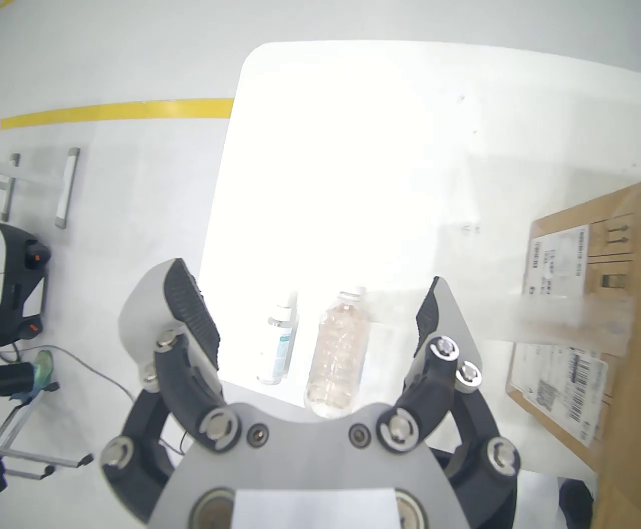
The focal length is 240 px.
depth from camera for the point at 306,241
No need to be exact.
about 38 cm
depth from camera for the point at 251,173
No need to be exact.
about 41 cm
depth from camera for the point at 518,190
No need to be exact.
about 32 cm
